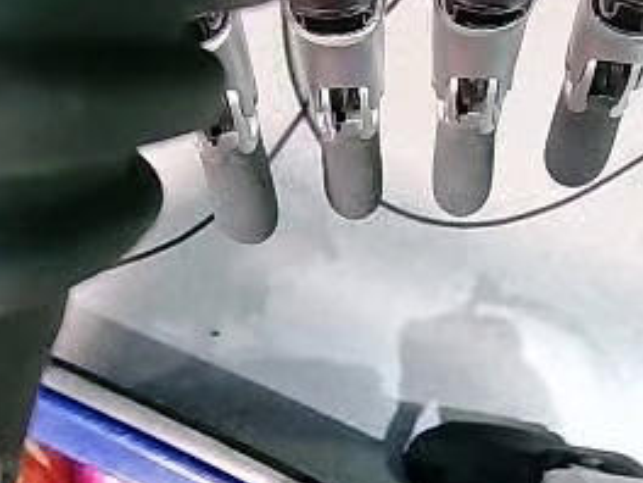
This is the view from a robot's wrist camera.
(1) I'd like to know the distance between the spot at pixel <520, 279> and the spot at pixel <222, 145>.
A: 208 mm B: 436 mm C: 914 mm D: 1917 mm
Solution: B: 436 mm
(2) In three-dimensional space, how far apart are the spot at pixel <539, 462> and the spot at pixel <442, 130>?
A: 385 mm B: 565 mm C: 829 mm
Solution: A: 385 mm
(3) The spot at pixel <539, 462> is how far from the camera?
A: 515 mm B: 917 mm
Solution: A: 515 mm
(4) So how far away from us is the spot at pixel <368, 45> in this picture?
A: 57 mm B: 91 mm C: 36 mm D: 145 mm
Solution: D: 145 mm
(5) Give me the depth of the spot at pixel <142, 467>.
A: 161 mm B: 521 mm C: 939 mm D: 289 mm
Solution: D: 289 mm
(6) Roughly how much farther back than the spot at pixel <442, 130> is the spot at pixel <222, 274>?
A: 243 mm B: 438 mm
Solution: B: 438 mm
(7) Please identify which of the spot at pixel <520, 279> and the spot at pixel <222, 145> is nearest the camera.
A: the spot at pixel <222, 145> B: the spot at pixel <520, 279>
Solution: A: the spot at pixel <222, 145>
